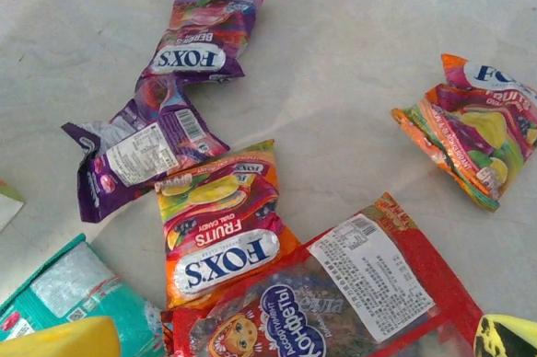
The purple packet near (144, 144): nearer than 80 centimeters to the end effector's fingertips? Yes.
left or right for the small red-yellow packet near (226, 234) Left.
I need the approach-axis distance from the fingertips to the small red-yellow packet near (226, 234). 20.3 centimeters.
Left of the end effector or right of it, where's the teal packet near (75, 287)? Left.
Please estimate how far the large red packet near (356, 327) lies ahead of the gripper tips along its pointing axis. 12.5 centimeters.
